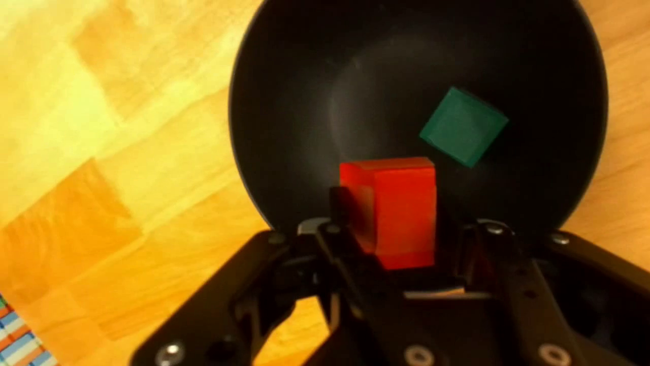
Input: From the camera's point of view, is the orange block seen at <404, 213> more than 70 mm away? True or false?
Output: true
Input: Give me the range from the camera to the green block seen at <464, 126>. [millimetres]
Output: around 196 mm
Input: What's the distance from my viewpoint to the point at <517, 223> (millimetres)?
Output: around 192 mm
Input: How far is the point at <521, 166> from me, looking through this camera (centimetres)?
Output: around 19.7 cm
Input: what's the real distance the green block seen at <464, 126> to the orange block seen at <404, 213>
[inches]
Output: around 3.3 in
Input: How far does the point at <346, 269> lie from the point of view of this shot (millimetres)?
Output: around 96 mm
